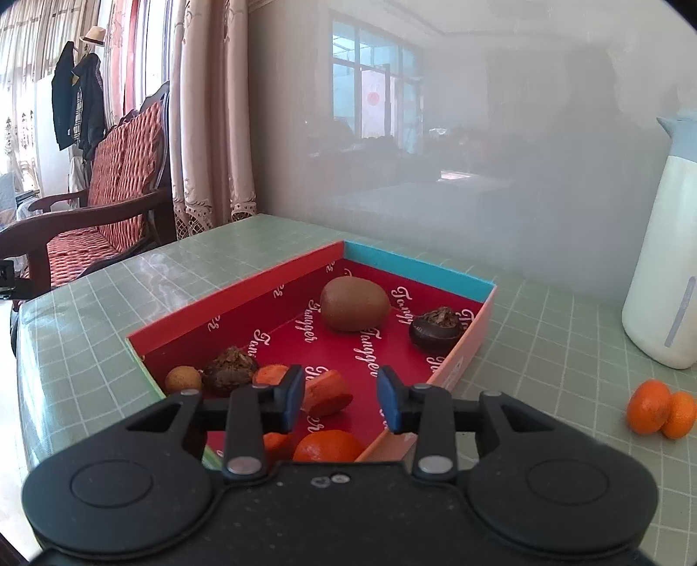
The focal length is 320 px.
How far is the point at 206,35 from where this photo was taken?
1.605 feet

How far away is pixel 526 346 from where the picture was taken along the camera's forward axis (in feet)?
0.862

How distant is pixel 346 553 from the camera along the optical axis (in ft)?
0.119

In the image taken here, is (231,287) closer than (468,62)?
Yes

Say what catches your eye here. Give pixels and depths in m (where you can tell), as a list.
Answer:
- white jug (667, 279)
- shallow red cardboard box (344, 348): 0.267 m
- orange carrot-like chunk (329, 393): 0.193 m
- tangerine (328, 446): 0.142 m
- brown kiwi (355, 304): 0.268 m
- small tan fruit (183, 379): 0.197 m

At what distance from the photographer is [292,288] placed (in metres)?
0.296

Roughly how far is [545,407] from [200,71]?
794mm

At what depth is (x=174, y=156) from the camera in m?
0.615

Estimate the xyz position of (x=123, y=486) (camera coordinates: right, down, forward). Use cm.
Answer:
(-4.0, 3.5, 4.2)

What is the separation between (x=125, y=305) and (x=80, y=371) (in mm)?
120

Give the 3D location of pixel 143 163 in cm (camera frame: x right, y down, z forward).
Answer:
(-57.7, -38.9, 76.1)

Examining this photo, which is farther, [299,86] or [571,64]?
[299,86]

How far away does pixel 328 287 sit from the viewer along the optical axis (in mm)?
278

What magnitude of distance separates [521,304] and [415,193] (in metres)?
0.244

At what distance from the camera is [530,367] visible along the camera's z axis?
0.238 m

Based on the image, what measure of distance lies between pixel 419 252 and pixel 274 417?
16.22 inches

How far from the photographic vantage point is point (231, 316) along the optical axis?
249mm

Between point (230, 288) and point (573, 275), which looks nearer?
point (230, 288)
